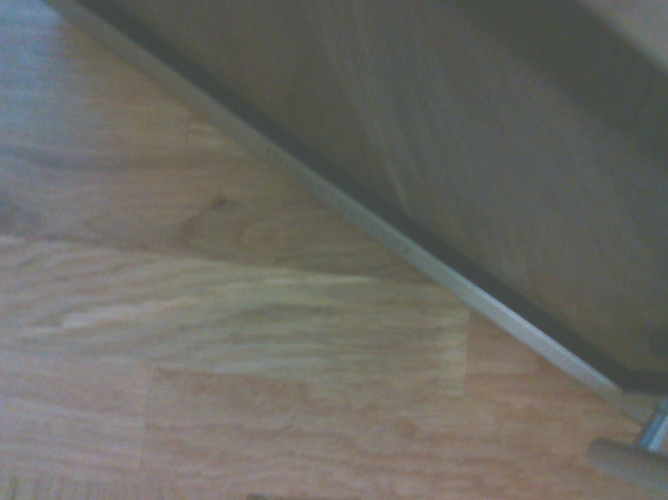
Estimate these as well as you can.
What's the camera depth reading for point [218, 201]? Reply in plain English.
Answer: 30.2 cm from the camera.
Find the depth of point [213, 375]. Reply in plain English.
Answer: The camera is 29.3 cm from point [213, 375].
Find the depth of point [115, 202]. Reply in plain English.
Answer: Estimated at 29.8 cm.
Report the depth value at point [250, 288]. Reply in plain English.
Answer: It's roughly 29.9 cm from the lens.
